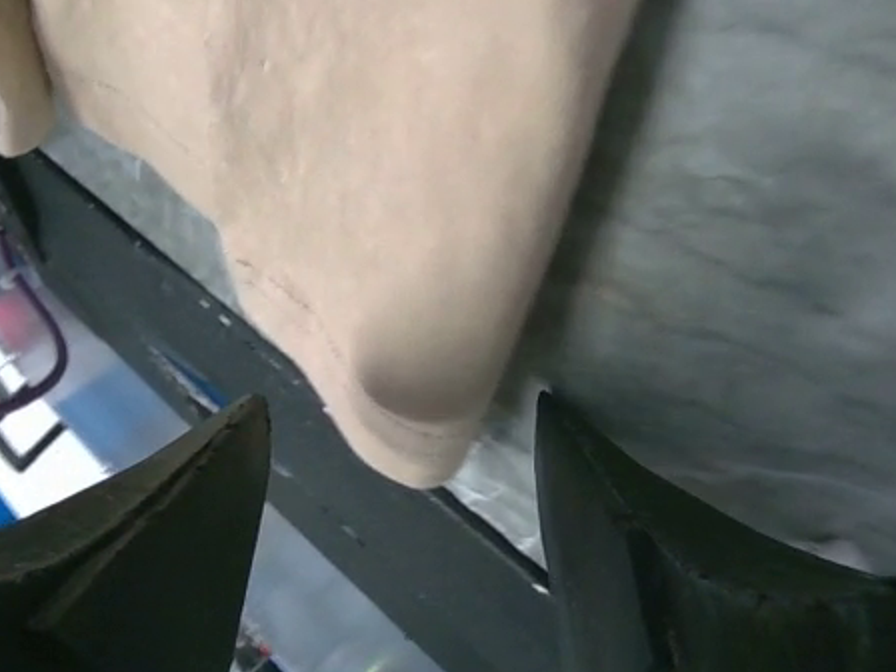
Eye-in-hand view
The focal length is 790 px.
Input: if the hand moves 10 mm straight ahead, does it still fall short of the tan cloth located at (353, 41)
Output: yes
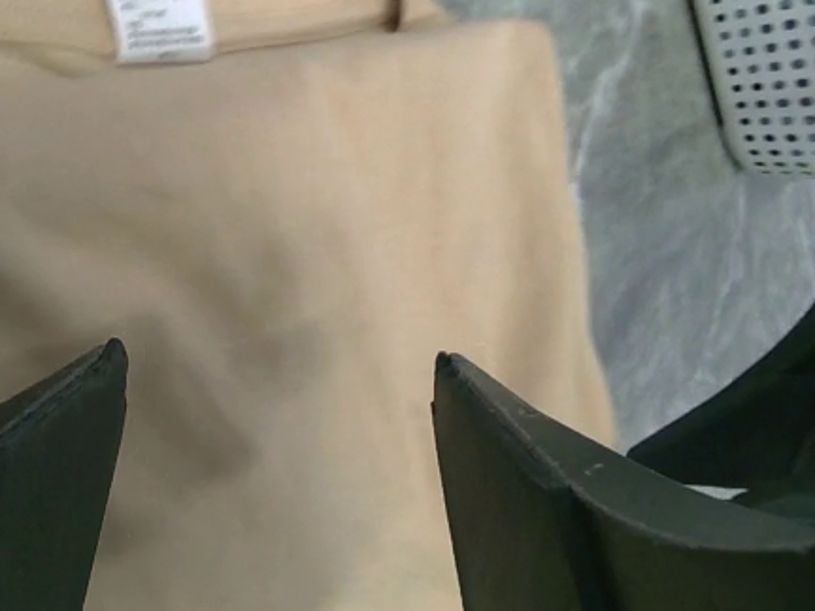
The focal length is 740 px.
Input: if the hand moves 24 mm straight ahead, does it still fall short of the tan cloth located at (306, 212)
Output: yes
